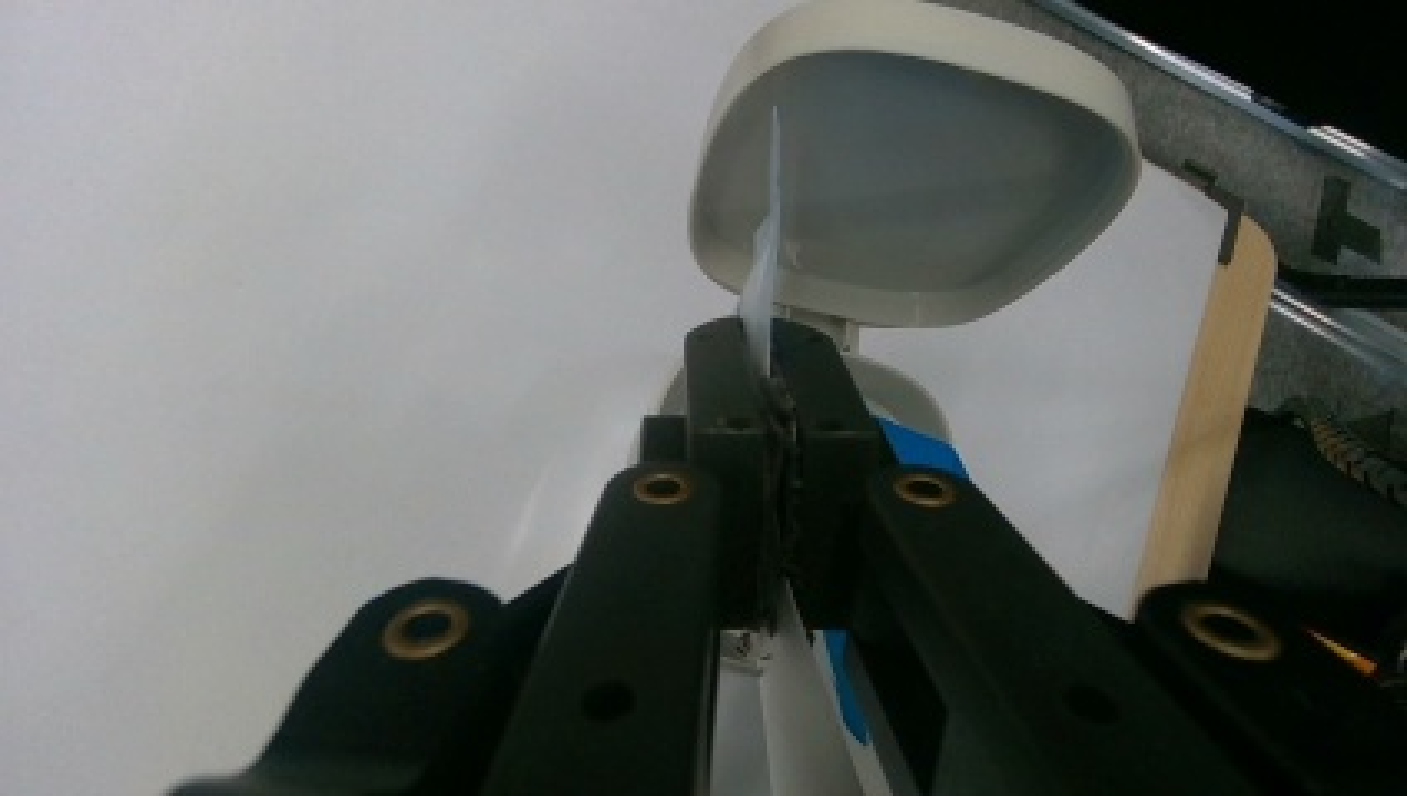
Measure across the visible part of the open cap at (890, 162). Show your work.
Real size ≈ 7.3 cm
Endpoints: (712, 118), (1114, 219)
Apparent size = √((1114 - 712)² + (219 - 118)²) = 414 px
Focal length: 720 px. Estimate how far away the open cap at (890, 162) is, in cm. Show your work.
Depth = focal length · real size / apparent size = 720 · 7.3 / 414 = 12.7 cm
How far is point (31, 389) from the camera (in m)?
0.234
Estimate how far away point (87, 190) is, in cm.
25.8
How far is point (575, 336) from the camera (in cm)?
27.4
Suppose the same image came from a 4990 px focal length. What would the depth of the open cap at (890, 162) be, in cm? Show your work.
Depth = focal length · real size / apparent size = 4990 · 7.3 / 414 = 88.0 cm
